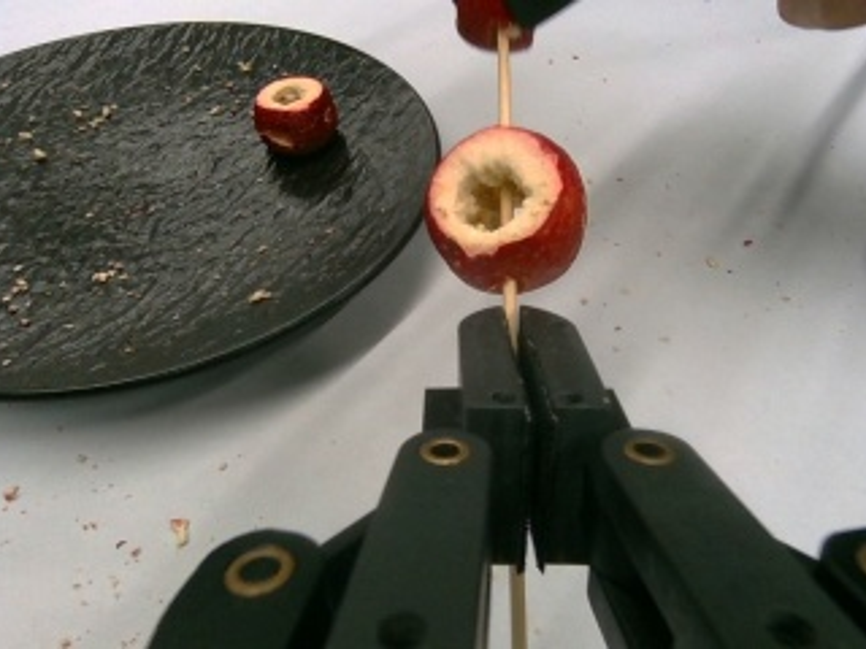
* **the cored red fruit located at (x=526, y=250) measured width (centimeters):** 2.6
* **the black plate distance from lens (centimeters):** 18.8
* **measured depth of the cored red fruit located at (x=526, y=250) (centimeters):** 9.5
